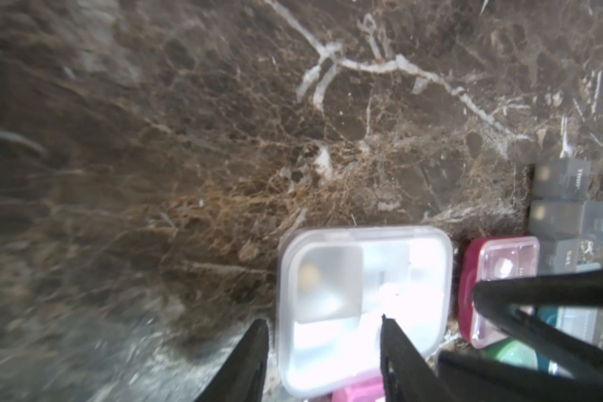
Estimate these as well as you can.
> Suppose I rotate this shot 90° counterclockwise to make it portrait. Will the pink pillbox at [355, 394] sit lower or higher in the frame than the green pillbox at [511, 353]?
lower
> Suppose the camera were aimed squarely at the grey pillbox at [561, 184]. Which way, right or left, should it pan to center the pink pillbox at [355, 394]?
left
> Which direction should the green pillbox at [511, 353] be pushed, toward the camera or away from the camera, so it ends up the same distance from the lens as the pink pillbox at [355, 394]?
toward the camera
